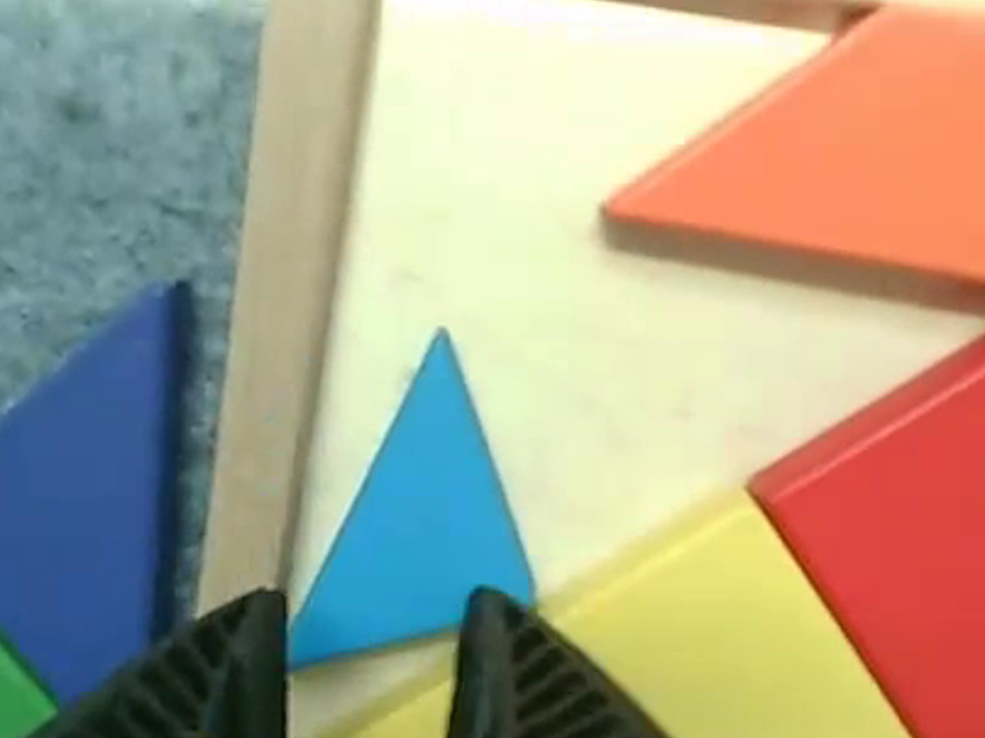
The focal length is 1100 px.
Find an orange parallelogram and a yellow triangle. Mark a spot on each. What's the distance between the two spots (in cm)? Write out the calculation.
Orange parallelogram: at (898, 150), depth ≈ 11.2 cm
Yellow triangle: at (724, 736), depth ≈ 13.0 cm
Difference across the image ≈ 6.6 cm
Depth difference = 13.0 - 11.2 = 1.8 cm
Distance = √(difference across the image² + depth difference²) = √(6.6² + 1.8²) = 6.8 cm
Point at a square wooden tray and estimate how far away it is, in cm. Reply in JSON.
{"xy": [309, 199], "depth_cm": 12.4}
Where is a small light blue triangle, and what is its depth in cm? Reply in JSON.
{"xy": [411, 516], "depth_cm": 13.3}
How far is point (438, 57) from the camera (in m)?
0.125
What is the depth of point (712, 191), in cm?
11.5
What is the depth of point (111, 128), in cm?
13.4
